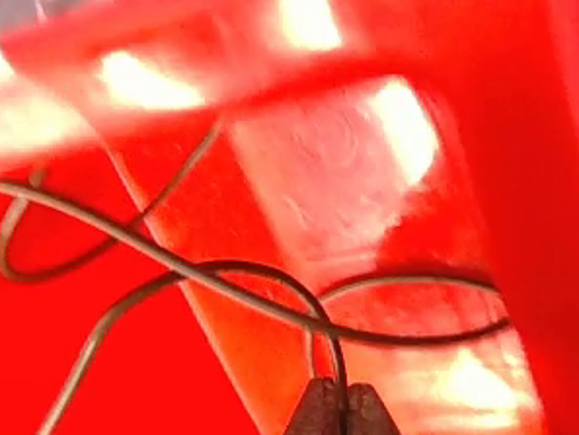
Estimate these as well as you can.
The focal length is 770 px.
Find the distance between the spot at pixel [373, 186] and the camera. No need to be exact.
144 mm.
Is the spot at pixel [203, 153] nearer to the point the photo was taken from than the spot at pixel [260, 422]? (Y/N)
Y.
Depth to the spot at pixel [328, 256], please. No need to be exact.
158 mm.
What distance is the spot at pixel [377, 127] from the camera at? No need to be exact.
138 mm.
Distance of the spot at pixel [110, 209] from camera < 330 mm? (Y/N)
Y.
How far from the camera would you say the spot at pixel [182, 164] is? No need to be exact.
158 mm.
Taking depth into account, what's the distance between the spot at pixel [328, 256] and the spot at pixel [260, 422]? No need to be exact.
59 mm.
